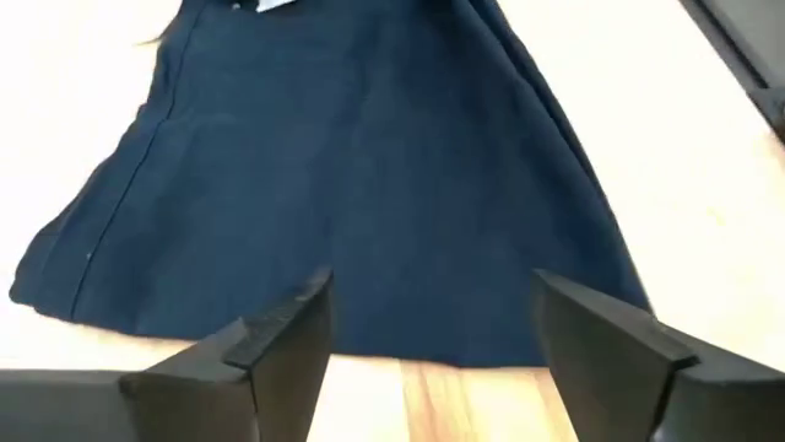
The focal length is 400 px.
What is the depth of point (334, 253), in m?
0.167
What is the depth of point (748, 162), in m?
0.179
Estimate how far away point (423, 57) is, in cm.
21.7
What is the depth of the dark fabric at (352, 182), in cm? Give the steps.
Actual size ≈ 23.7 cm
Edges: (88, 182), (596, 182)
Size in the image = 596 - 88 = 508 px
Distance from the camera = focal length × actual size / size in the image = 400 × 23.7 / 508 = 18.7 cm
